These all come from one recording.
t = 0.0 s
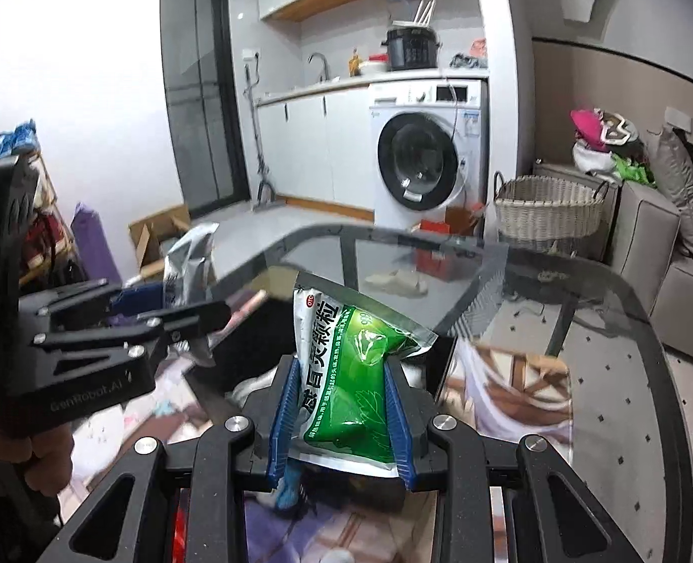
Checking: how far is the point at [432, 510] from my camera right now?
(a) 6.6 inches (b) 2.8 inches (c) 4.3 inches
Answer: (a) 6.6 inches
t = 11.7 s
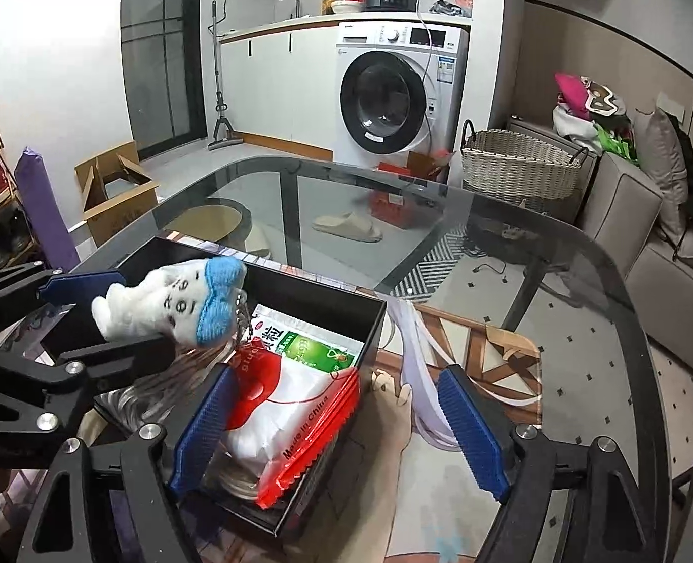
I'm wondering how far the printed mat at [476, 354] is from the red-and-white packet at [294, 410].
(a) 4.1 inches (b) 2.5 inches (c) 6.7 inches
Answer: (c) 6.7 inches
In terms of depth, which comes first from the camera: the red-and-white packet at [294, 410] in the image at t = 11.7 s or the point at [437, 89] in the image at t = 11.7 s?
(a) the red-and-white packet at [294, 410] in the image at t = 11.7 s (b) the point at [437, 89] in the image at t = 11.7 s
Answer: (a) the red-and-white packet at [294, 410] in the image at t = 11.7 s
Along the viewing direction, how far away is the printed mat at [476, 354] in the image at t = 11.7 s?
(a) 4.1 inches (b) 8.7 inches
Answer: (b) 8.7 inches
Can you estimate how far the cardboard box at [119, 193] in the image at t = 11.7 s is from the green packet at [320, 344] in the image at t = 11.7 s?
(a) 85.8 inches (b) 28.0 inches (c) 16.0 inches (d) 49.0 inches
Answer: (d) 49.0 inches
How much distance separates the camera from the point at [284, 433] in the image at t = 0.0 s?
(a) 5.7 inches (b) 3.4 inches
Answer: (b) 3.4 inches
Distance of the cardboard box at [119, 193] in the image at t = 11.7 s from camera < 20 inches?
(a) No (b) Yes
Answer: (a) No
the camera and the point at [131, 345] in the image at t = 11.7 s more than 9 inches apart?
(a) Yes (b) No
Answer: (b) No
